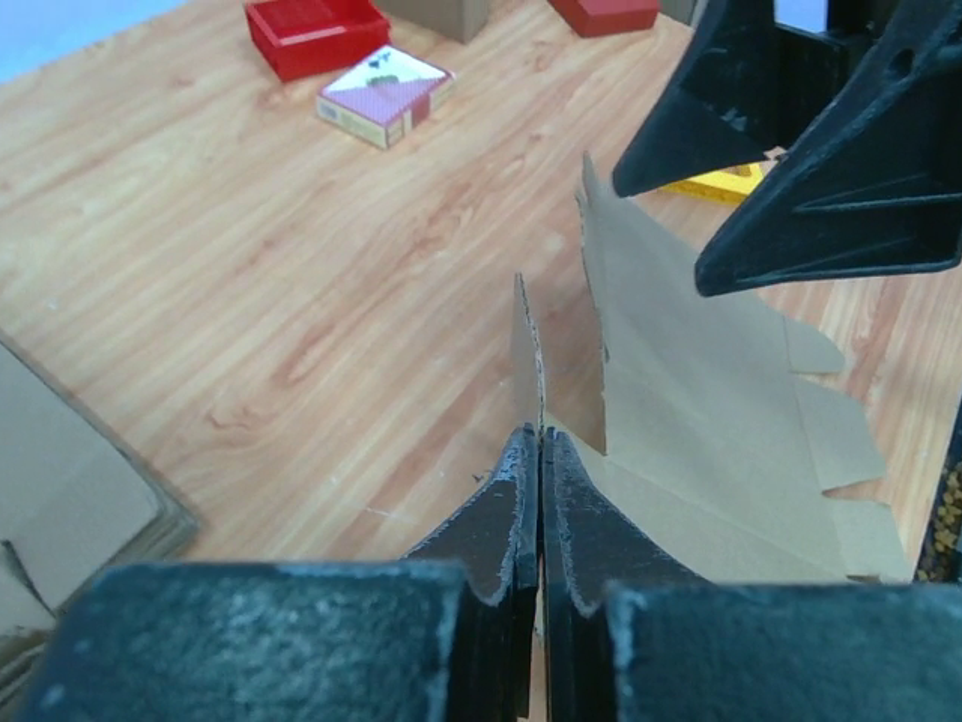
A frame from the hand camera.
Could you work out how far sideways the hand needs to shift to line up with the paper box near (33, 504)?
Left 23.3 cm
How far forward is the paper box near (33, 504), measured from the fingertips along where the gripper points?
About 5.4 cm
